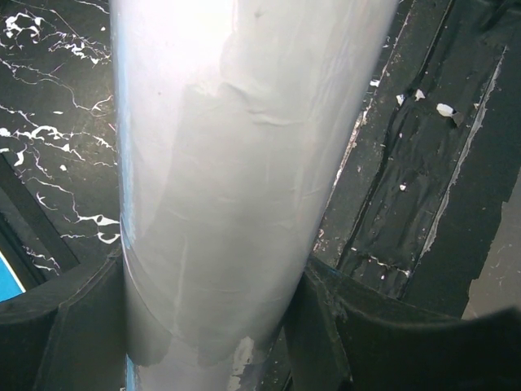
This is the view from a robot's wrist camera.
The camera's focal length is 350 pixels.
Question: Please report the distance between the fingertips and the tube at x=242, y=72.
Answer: Something like 9.6 cm.

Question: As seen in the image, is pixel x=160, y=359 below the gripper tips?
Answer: Yes.

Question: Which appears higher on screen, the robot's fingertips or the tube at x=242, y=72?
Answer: The tube at x=242, y=72 is higher in the frame.

